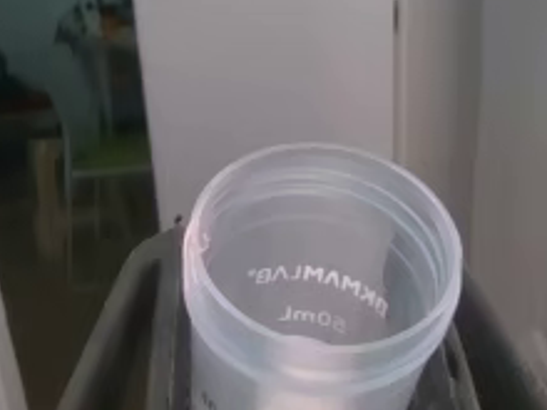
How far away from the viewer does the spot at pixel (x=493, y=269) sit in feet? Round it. 6 ft
